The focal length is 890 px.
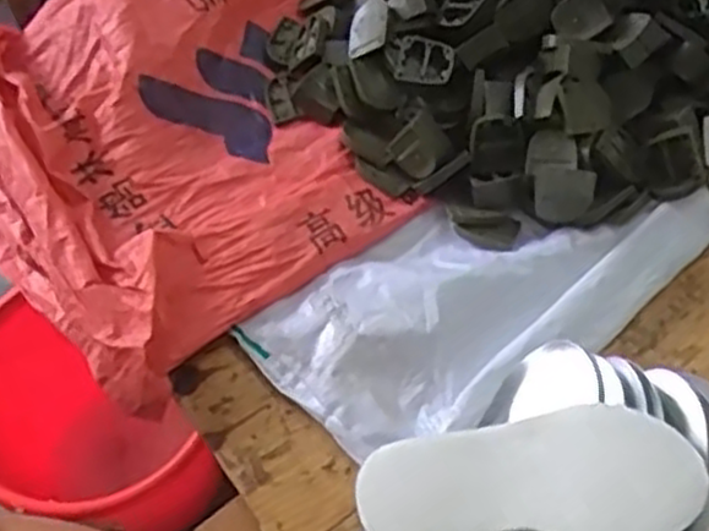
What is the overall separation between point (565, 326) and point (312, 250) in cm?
23.3

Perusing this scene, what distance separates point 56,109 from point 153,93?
110mm

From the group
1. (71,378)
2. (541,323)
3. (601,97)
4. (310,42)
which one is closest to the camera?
(541,323)

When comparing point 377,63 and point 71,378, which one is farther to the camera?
point 71,378

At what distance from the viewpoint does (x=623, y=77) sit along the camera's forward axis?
867 millimetres

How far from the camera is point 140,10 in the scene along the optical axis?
3.024 feet

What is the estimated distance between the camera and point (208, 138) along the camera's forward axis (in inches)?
35.93

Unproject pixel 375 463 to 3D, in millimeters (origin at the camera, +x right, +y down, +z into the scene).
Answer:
(15, 143, 643)

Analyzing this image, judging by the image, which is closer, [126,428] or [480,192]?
[480,192]

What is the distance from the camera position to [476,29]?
0.876 m

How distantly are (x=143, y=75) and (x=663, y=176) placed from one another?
0.509m

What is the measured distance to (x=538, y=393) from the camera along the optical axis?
27.26 inches

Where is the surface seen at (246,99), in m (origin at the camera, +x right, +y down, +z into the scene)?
(-0.113, -0.174, 0.939)

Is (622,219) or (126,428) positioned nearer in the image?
(622,219)

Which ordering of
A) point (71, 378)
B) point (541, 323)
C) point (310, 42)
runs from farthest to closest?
point (71, 378) > point (310, 42) > point (541, 323)

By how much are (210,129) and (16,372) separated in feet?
1.969

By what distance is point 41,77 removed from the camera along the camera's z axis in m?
0.961

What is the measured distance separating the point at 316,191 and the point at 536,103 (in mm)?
223

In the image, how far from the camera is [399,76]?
2.852 ft

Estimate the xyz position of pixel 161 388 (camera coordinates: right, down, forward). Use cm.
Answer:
(-16.0, 10.2, 73.9)

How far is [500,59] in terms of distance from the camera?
2.841 feet

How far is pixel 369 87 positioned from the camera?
87.7 centimetres

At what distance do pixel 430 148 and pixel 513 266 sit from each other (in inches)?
5.59
